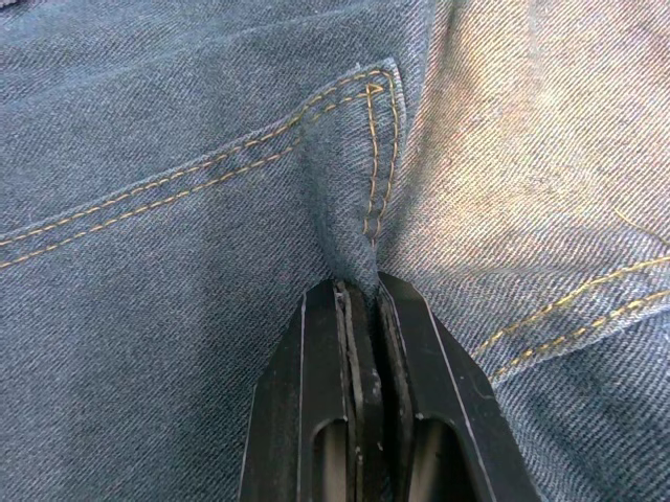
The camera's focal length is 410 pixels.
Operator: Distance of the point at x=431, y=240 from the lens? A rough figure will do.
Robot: 4 in
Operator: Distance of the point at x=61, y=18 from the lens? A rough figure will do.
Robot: 5 in
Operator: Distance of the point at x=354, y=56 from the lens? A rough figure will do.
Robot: 4 in
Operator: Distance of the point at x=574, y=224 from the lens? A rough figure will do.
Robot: 4 in
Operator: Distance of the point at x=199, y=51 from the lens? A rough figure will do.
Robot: 5 in
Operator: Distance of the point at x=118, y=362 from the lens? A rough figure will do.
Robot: 4 in
